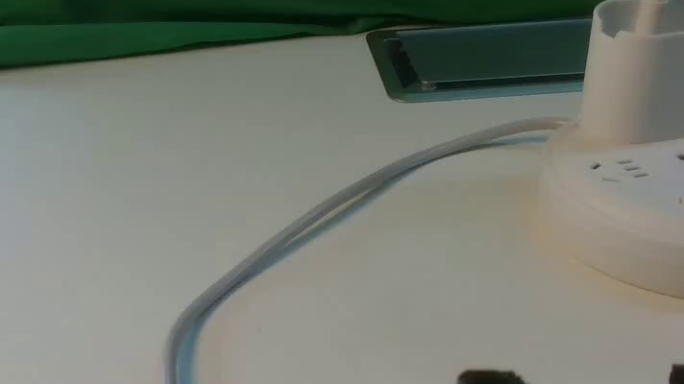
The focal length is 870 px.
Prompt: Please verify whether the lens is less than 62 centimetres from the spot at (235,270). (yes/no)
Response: yes

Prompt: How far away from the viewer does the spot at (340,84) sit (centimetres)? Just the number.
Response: 58.1

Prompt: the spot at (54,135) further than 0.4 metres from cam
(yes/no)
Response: yes

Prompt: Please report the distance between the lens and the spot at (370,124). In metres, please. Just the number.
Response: 0.530

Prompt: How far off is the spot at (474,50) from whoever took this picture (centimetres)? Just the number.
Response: 61.9

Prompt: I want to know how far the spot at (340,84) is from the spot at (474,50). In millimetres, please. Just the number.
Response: 103

